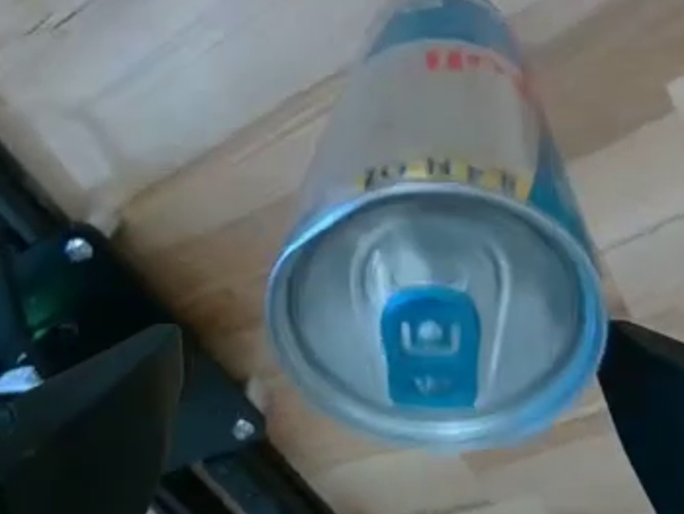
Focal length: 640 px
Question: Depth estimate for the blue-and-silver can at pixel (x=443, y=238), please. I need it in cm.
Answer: 9.3 centimeters

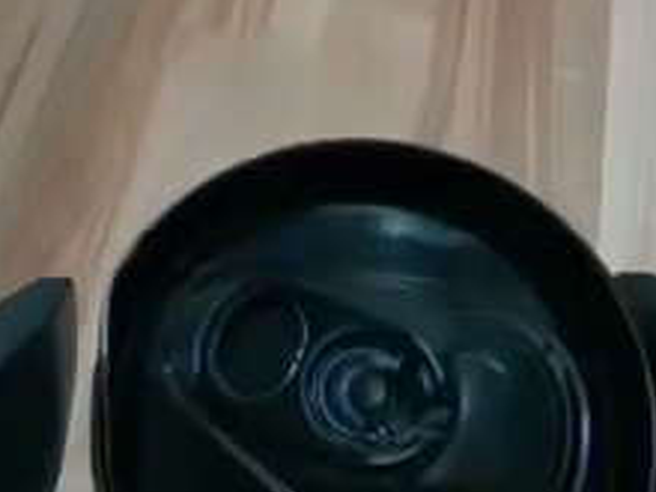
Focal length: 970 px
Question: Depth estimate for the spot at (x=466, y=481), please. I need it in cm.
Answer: 9.0 centimeters

